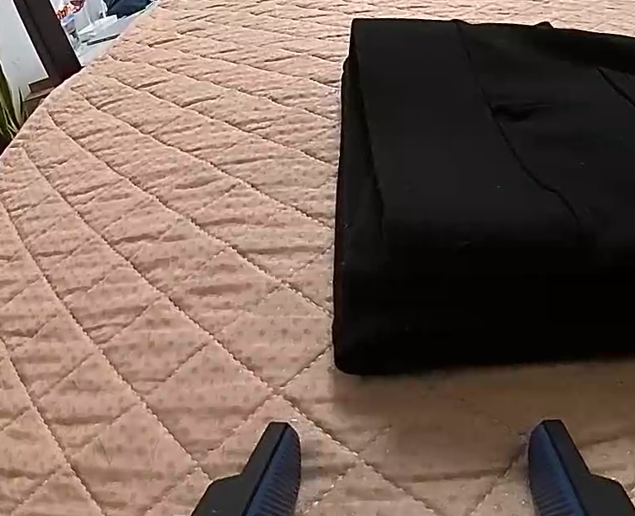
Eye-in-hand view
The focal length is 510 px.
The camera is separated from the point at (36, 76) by 61.6 inches.
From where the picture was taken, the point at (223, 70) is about 12.9 inches away.
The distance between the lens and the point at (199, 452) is 5.0 inches.
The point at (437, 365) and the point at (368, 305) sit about 1.0 inches from each other.
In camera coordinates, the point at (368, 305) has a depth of 5.3 inches.
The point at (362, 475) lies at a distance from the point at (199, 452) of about 1.8 inches.
